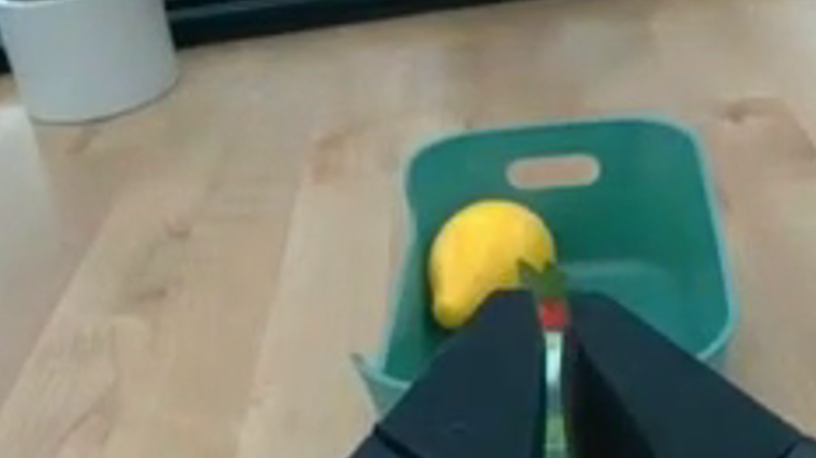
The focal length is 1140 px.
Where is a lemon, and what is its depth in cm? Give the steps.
Location: (495, 235)
Opposite edges: (431, 287), (535, 217)
Apparent span = √((535 - 431)² + (287 - 217)²) = 125 px
Physical span ≈ 4.5 cm
Distance = focal length · physical span / apparent span = 1140 · 4.5 / 125 = 41.0 cm
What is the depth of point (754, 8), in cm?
65.7
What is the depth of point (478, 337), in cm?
9.4
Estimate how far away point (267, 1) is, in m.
0.753
